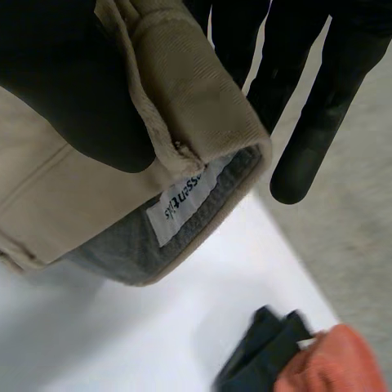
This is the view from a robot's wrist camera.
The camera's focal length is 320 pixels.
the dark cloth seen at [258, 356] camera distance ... 0.340 metres
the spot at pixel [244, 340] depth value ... 0.422 metres
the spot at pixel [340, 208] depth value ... 0.645 metres
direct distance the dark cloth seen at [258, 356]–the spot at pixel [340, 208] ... 0.405 metres
